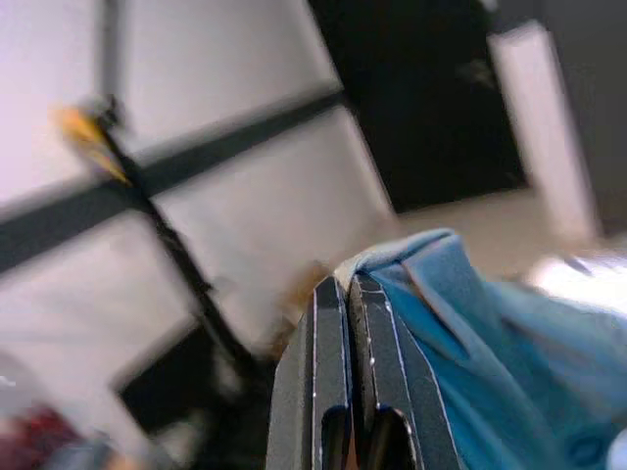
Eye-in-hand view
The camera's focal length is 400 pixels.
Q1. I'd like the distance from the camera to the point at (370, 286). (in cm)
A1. 9.3 centimetres from the camera.

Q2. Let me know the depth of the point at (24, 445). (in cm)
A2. It's roughly 87.4 centimetres from the lens.

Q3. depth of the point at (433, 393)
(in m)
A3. Close to 0.069 metres.

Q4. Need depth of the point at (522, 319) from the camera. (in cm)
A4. 12.4 centimetres or so.

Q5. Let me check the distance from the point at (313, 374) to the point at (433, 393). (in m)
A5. approx 0.021 metres

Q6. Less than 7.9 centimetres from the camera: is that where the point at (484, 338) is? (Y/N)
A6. N

